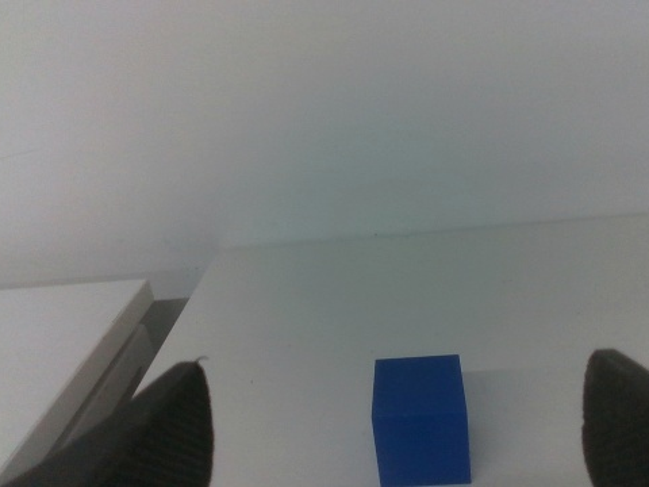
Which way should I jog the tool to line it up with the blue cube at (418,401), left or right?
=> I'm going with right.
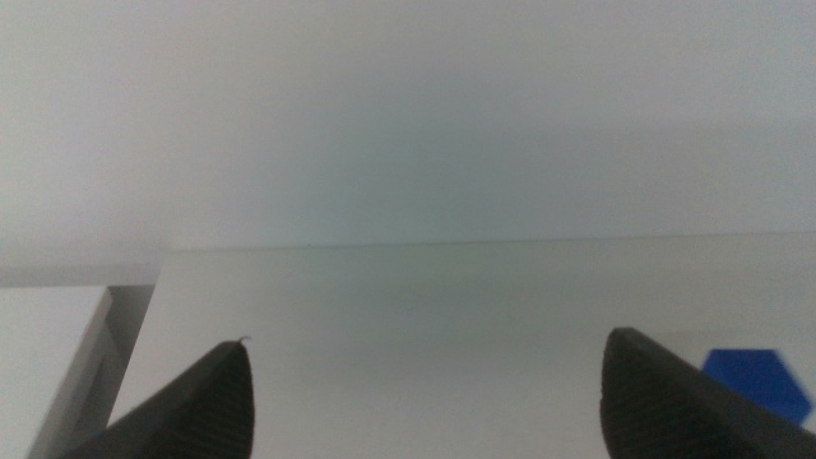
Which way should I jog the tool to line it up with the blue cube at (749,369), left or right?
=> I'm going with right.
